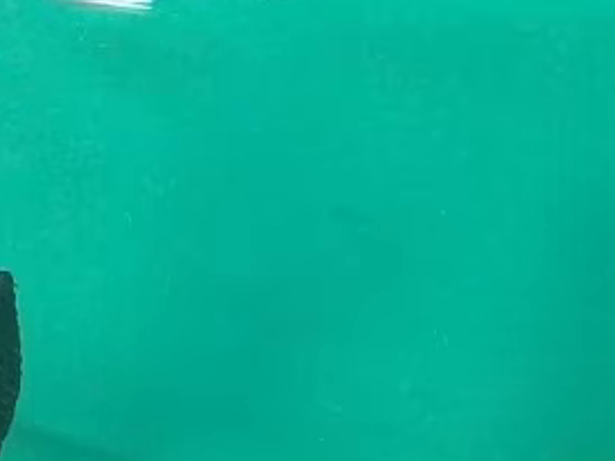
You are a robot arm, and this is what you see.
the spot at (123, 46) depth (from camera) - 0.729 meters
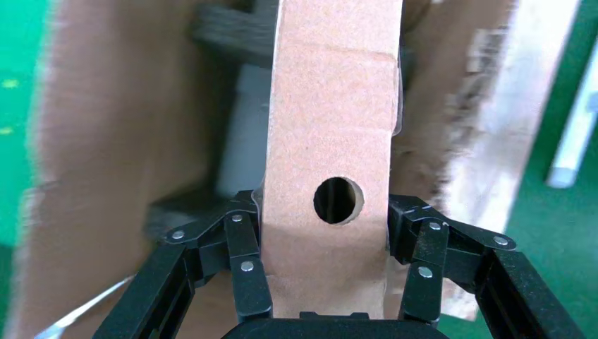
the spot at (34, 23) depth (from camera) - 0.433 meters
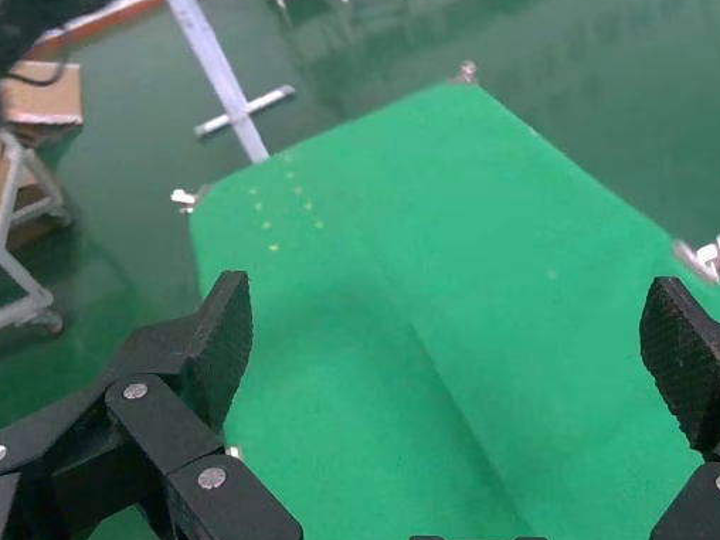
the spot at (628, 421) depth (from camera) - 0.599 meters
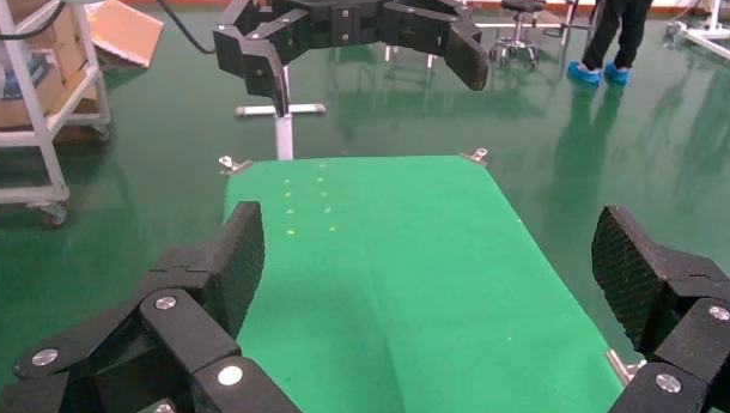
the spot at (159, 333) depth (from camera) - 0.096 meters
